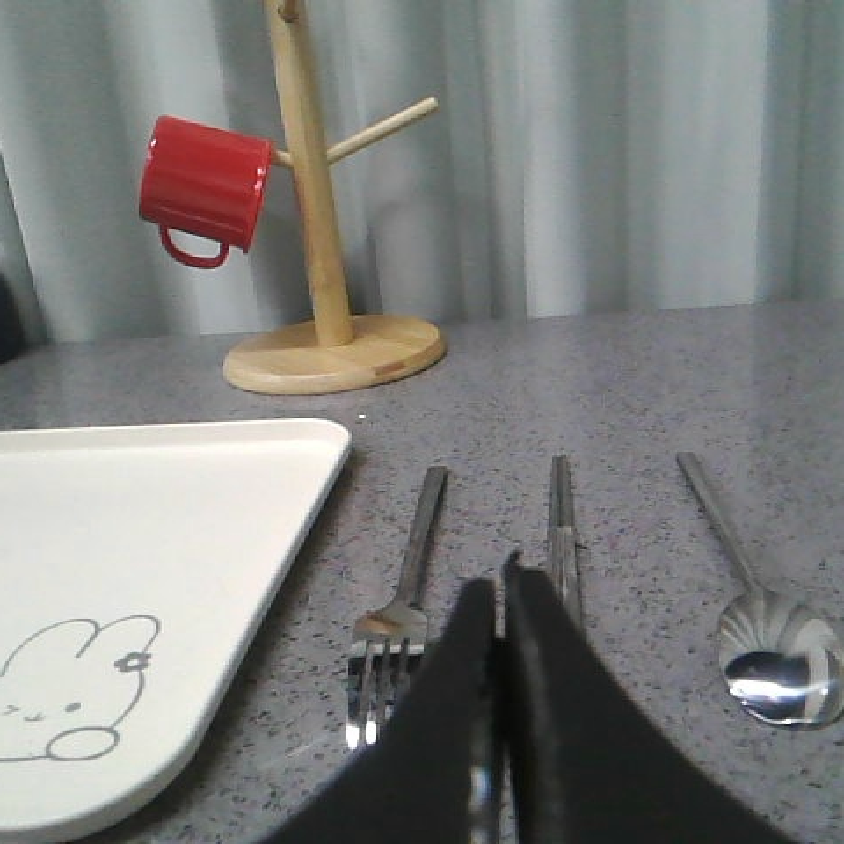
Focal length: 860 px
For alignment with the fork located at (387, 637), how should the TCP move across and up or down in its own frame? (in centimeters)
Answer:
It's 3.6 cm to the left and 9.2 cm down in the gripper's frame.
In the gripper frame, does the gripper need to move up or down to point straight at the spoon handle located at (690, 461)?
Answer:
Shift down.
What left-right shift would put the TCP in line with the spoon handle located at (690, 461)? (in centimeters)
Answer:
Around 8.9 cm to the right.
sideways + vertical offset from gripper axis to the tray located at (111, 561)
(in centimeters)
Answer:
To line the gripper up with the tray located at (111, 561) in its own frame, it should move 15.8 cm to the left and 11.3 cm down.
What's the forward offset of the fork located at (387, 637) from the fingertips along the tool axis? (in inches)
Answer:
Around 5.0 in to go.
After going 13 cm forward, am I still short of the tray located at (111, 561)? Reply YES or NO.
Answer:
YES
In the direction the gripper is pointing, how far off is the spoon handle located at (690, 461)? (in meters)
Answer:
Roughly 0.273 m.
